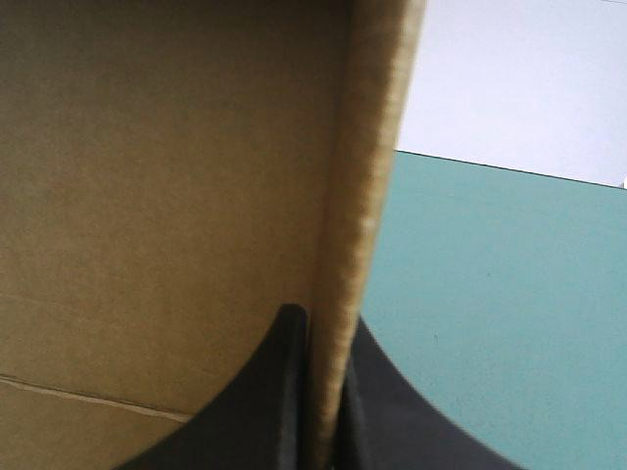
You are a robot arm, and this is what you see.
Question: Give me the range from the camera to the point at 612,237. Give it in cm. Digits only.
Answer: 50.6

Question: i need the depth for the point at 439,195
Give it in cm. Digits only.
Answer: 53.6

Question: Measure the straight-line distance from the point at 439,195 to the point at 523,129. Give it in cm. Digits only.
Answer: 13.4

